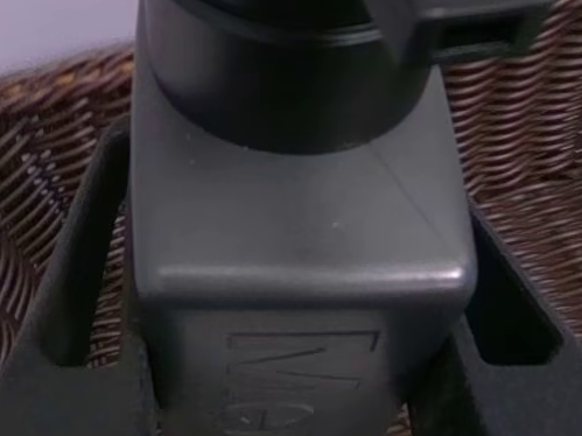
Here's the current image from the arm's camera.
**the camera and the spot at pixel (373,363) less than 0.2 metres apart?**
yep

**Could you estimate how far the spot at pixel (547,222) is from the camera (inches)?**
12.7 inches, roughly.

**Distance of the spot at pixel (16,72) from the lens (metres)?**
I'd estimate 0.238 metres.

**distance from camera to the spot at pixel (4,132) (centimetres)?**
That's 22.6 centimetres.

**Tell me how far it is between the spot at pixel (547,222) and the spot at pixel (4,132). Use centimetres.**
Looks like 21.8 centimetres.

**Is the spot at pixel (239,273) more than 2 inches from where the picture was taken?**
yep

